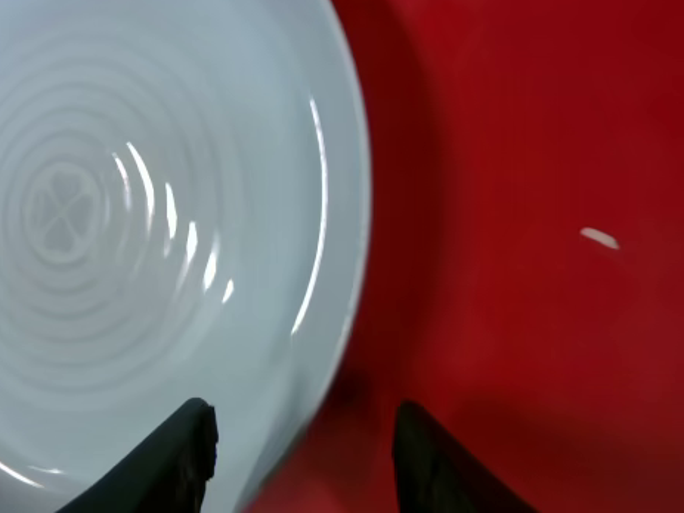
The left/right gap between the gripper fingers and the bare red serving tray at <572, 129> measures 5.7 cm right.
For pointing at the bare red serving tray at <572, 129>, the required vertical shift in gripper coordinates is up.
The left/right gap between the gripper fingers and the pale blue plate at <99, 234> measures 5.8 cm left.
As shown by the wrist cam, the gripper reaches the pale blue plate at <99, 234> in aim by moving up.
